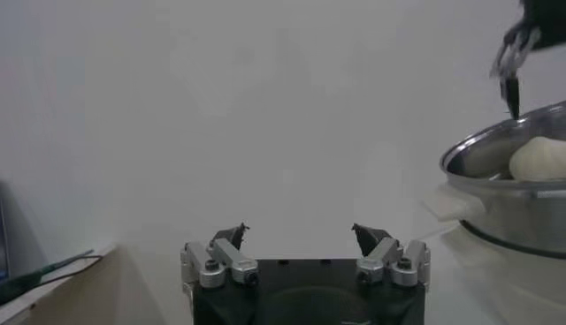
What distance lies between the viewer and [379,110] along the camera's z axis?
0.613m

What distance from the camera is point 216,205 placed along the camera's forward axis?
0.663 meters

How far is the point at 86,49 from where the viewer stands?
0.624m

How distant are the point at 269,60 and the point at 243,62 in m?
0.054

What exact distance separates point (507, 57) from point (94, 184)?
0.799 m

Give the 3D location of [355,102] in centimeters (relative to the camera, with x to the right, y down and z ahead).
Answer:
(14.9, -12.8, 61.3)

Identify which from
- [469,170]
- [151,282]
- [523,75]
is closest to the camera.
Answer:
[469,170]

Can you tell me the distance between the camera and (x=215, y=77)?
0.619 metres

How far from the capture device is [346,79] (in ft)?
1.988

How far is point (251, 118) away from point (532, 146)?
0.477m

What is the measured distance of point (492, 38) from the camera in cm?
57.8

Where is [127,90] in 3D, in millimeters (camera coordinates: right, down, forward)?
(-343, -160, 633)

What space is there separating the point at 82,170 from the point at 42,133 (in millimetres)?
121

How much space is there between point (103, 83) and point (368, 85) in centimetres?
57.2

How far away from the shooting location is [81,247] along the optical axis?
693mm

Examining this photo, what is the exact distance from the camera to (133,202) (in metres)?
0.671

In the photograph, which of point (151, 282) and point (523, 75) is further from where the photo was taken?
point (151, 282)

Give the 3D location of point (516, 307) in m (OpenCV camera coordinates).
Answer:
(0.272, 0.169, 0.337)

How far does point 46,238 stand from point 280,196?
0.579 meters

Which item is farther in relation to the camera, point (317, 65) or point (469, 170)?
point (317, 65)

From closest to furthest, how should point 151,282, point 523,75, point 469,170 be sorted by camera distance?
point 469,170 → point 523,75 → point 151,282

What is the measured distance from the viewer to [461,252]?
1.139ft
